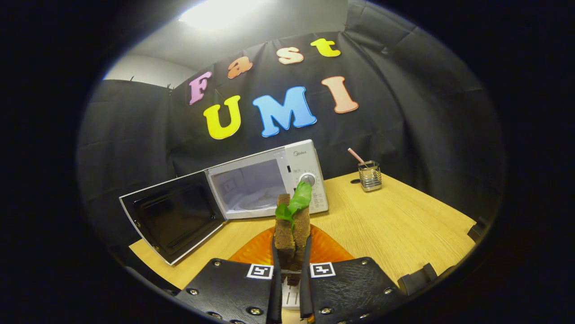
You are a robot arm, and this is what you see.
Let me know the depth of the white microwave @ (305, 155). Measure in inches. Just the number.
15.6
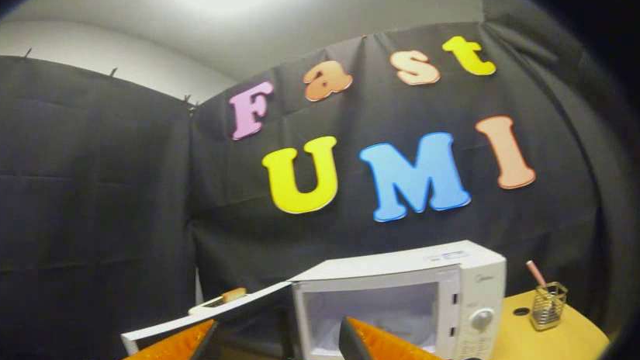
Let me know the depth of the point at (397, 178). Measure in inches. Just the number.
33.8
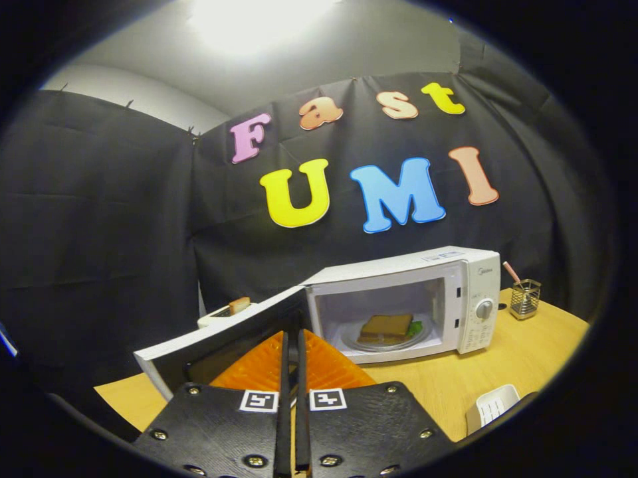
Let me know the depth of the microwave @ (405, 302). Measure in inches. Just the number.
23.2
